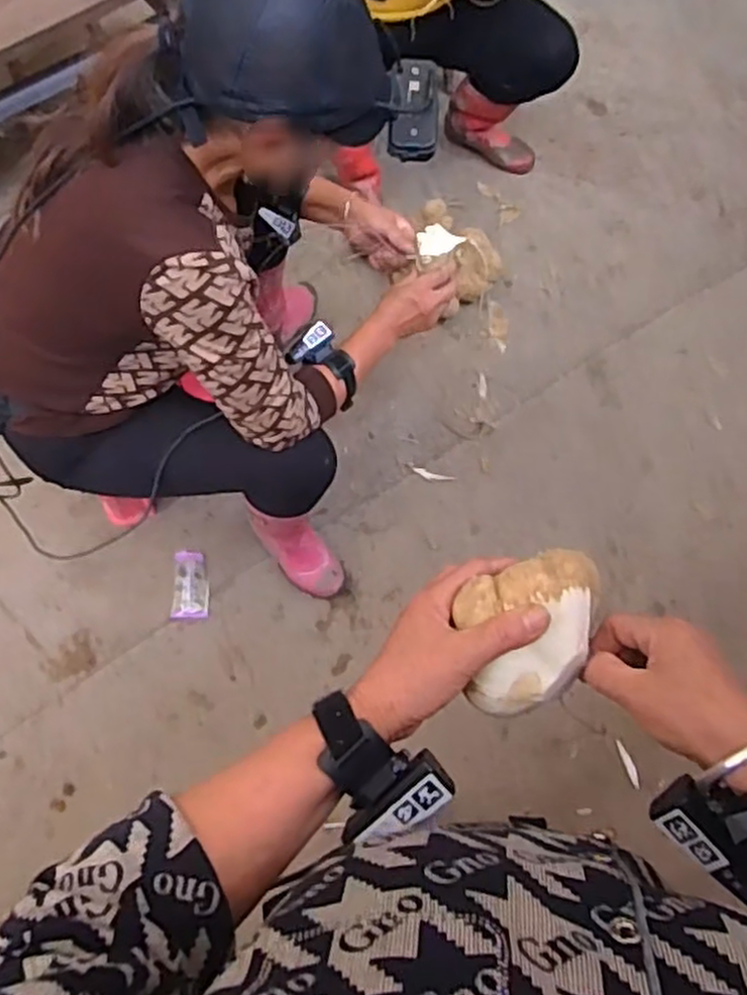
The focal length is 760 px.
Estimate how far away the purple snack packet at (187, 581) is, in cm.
138.4
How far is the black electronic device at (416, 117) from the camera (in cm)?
79.8
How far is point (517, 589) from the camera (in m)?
0.43
